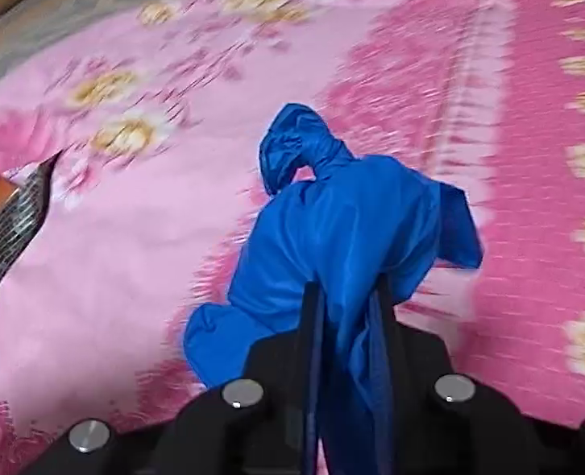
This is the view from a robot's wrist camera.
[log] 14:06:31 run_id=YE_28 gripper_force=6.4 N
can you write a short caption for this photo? a black gripper holds a knotted piece of shiny blue material over a pink floral cloth.
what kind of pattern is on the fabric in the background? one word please floral
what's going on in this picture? two black gripper fingers are pinching a crumpled, tied-up blue item above a pink flowery fabric, with part of a dark object at the left edge.
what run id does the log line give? the run id is YE_28.
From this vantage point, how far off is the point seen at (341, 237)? 0.120 metres
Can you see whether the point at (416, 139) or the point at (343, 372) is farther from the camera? The point at (416, 139)
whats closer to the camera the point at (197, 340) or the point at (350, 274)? The point at (350, 274)
